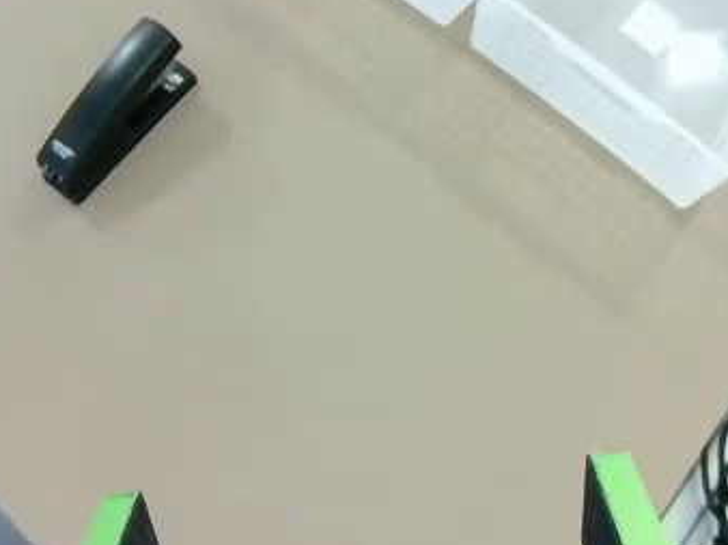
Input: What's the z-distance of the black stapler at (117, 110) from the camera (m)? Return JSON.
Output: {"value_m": 0.459}
